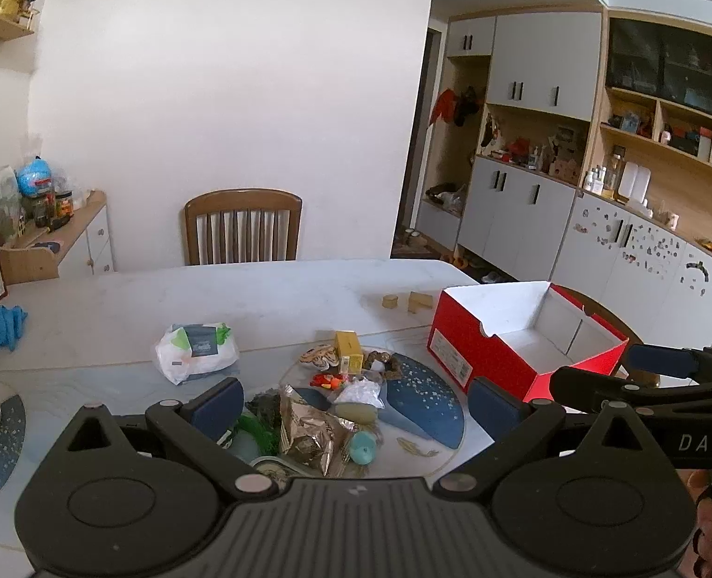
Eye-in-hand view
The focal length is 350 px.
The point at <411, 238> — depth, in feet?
The camera is 10.8 ft from the point at <411, 238>.
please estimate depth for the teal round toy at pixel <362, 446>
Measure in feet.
Looks like 1.1 ft.
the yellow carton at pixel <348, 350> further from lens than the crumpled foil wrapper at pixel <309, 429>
Yes.
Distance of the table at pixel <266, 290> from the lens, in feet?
It's 2.2 ft away.
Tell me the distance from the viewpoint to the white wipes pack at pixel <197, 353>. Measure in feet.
Maybe 1.4 ft.
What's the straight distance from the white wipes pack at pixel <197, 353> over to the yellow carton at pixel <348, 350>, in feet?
Around 0.7 ft.
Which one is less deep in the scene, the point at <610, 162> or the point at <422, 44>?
That would be the point at <422, 44>.
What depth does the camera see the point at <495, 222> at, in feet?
That's 8.3 ft.
